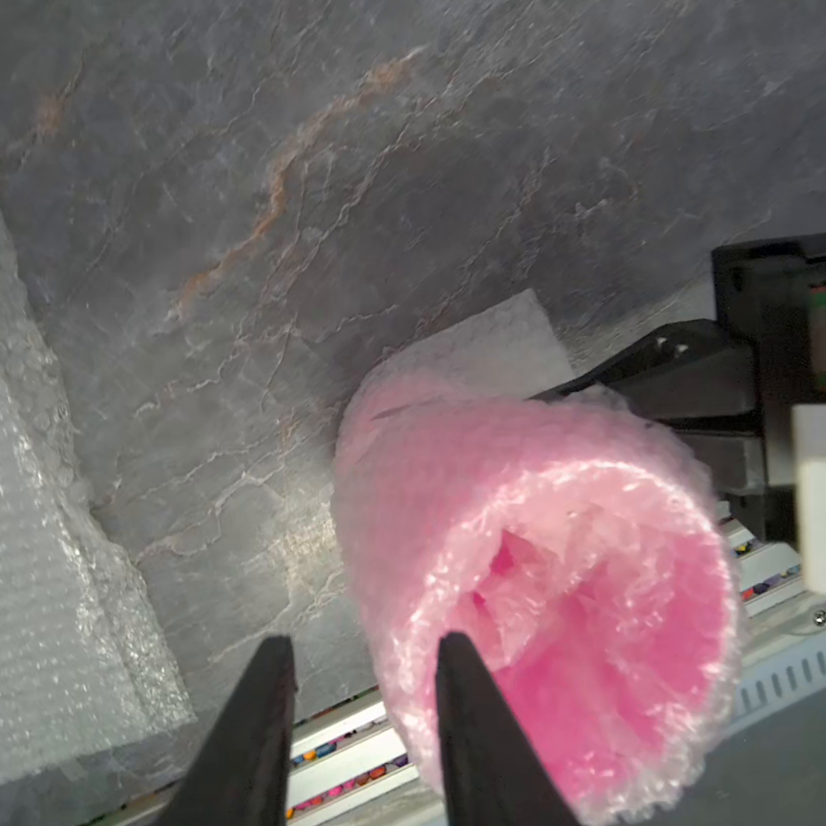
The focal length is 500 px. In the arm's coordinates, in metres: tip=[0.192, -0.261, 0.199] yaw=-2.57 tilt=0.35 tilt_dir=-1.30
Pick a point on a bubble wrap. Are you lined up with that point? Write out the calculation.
Bubble wrap: pixel (475, 495)
Where the gripper would land: (315, 430)
Offset right in the picture ≈ 0.031 m
Offset up in the picture ≈ 0.022 m, after correcting for the viewing angle (in raw pixels, the point is below the landing spot)
Picture right, in the arm's axes = (cos(yaw), sin(yaw)) = (cos(-2.57), sin(-2.57)) = (-0.841, -0.541)
Picture up, in the arm's axes = (-sin(yaw), cos(yaw)) = (0.541, -0.841)
Move = offset right · picture right + offset up · picture up = 0.031 · (-0.841, -0.541) + 0.022 · (0.541, -0.841) = (-0.014, -0.035) m
Goal = tip + move = (0.192, -0.261) + (-0.014, -0.035) = (0.178, -0.296) m
Length of the move = √((-0.014)² + (-0.035)²) = 0.038 m
Lined up (within 0.02 m)? 0.038 ≥ 0.02, so no
